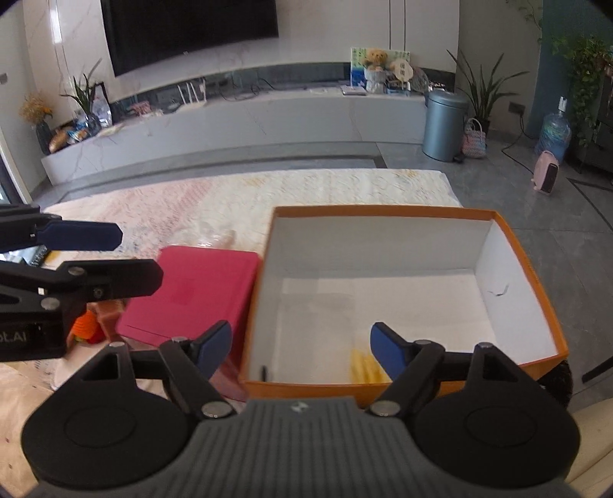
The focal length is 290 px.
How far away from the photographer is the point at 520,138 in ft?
5.325

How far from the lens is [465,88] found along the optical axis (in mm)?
1458

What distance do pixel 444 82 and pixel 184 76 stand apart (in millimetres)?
1729

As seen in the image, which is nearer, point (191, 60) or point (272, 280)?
point (272, 280)

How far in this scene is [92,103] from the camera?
4.834 feet

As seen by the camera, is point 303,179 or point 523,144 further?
point 523,144

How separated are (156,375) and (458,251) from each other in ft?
1.249

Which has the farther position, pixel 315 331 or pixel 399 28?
pixel 399 28

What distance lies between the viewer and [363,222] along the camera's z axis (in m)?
0.329

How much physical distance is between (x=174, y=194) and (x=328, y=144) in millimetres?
1244

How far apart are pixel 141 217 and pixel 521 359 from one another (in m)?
0.675

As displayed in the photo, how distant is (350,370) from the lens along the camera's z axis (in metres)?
0.296

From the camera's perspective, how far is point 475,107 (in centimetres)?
142.0

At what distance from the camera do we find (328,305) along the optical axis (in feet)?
1.178

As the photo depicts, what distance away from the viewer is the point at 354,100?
1446mm

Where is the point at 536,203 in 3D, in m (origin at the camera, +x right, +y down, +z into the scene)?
(1.266, -0.295, 1.146)

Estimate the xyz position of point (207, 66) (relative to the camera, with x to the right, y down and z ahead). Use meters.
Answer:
(-0.612, -1.238, 1.485)
